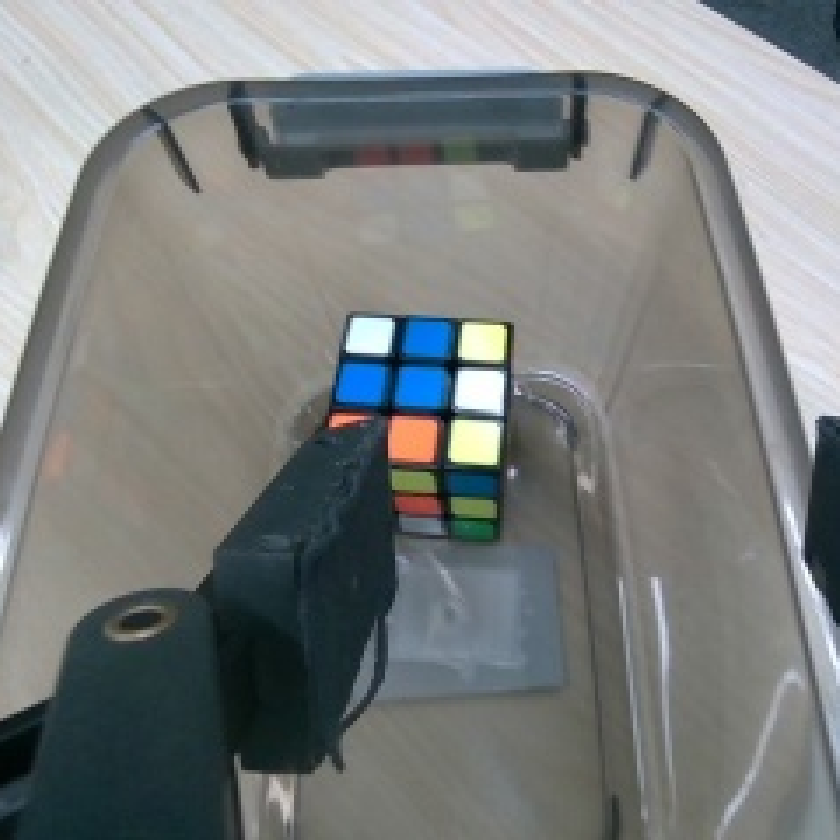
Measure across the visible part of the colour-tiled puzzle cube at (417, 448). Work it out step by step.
Real span: about 7.4 cm
Opposite edges: (412, 533), (425, 320)
Span in pixels = sqrt((425 - 412)^2 + (533 - 320)^2) = 213 px
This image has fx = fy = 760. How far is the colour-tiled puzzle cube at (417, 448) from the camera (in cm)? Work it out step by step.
Distance = focal length * real span / span in pixels = 760 * 7.4 / 213 = 26.4 cm
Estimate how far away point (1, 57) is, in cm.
39.8
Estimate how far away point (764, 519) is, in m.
0.159
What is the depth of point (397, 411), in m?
0.236
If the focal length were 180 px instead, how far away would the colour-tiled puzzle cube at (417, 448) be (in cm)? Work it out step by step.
Distance = focal length * real span / span in pixels = 180 * 7.4 / 213 = 6.3 cm
